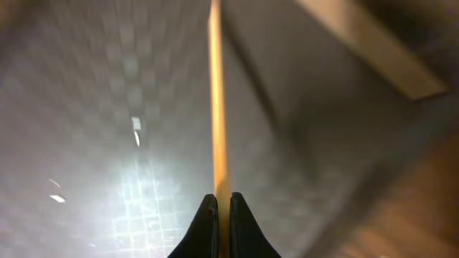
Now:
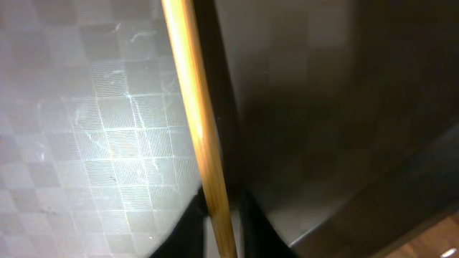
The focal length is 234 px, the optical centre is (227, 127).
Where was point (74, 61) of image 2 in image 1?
[177, 165]
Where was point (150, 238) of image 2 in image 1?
out of view
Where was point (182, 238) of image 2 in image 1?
on the gripper
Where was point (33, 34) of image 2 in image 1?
[161, 155]
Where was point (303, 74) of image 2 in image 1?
[277, 163]
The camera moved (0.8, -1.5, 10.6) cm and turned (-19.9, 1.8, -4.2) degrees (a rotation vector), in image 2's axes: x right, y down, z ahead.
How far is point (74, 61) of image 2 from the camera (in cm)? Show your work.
Match in image 1: (177, 165)
Lens distortion: small
With the camera's turn undone = (177, 165) rotated by (19.9, -1.8, 4.2) degrees = (169, 79)
Shift in x = 169 - 74 = 95 px
Pixels from centre = 169 - 227 = -58 px
Depth = (focal length * move right - pixels from centre * move ahead) / shift = (234 * 0.8 - (-58) * 10.6) / 95 = (187.2 - (-614.8)) / 95 = 802 / 95 = 8.4 cm
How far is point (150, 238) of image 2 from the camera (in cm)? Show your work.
Match in image 1: out of view, so can't triangulate
Depth ≈ 10.8 cm
